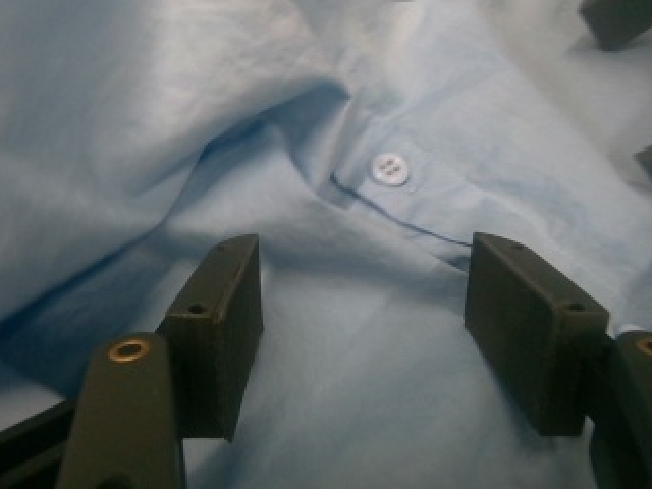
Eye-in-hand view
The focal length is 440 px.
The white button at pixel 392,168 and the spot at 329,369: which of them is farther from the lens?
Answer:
The white button at pixel 392,168.
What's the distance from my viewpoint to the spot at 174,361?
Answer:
6.8 centimetres.
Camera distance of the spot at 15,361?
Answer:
8.9 centimetres.
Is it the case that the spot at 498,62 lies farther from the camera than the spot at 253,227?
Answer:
Yes.
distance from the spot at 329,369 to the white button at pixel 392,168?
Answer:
5.8 centimetres.
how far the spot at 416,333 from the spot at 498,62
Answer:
9.7 centimetres.
